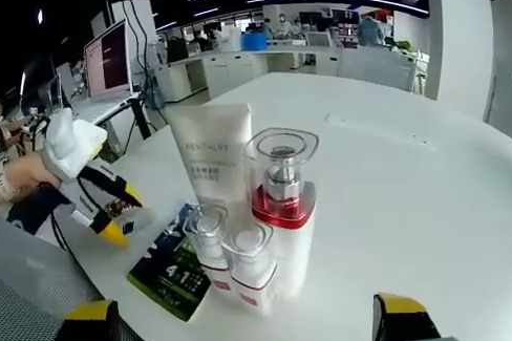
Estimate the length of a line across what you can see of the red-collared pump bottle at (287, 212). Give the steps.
Actual span ≈ 4.0 cm
Opposite edges: (252, 211), (314, 213)
Span in the image = √((314 − 252)² + (213 − 211)²) = 62 px
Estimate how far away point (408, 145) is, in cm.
39.0
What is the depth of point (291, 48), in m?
2.145
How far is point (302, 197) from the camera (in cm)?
13.2
